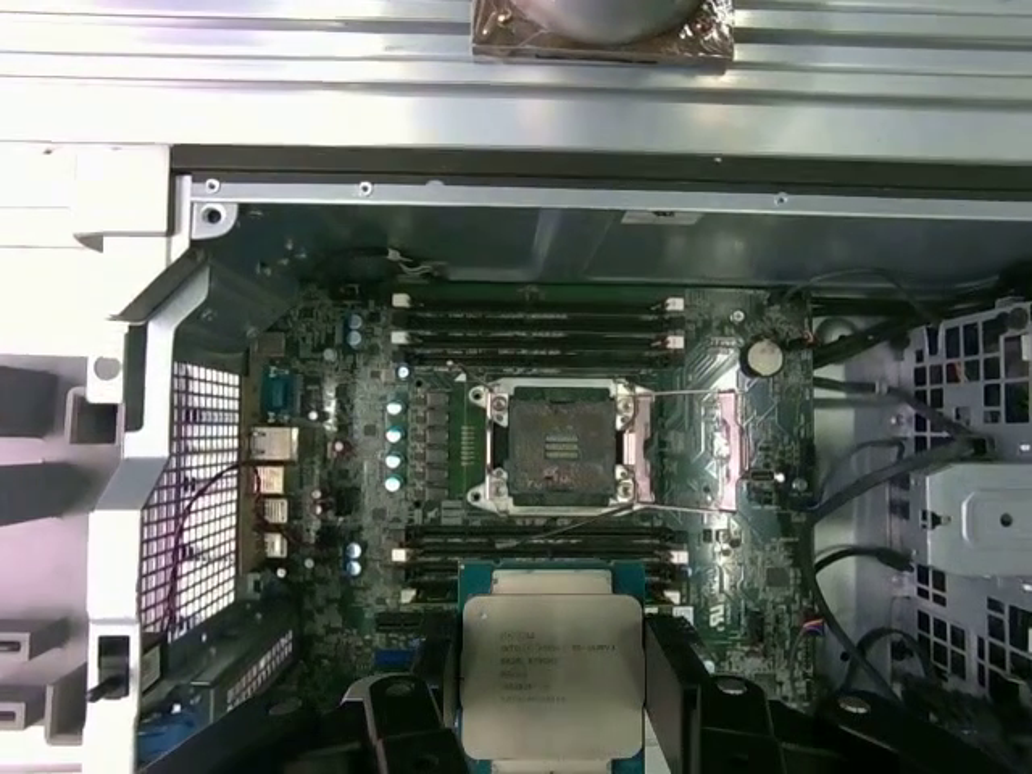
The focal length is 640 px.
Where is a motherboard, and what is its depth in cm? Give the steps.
Location: (442, 426)
Edge pixels: (253, 492), (809, 488)
Span in the image = √((809 − 253)² + (492 − 488)²) = 556 px
Physical span ≈ 30.0 cm
Distance from the camera = focal length × physical span / span in the image = 640 × 30.0 / 556 = 34.5 cm
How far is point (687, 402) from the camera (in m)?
0.359
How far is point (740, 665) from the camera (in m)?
0.353
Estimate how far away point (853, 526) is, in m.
0.370
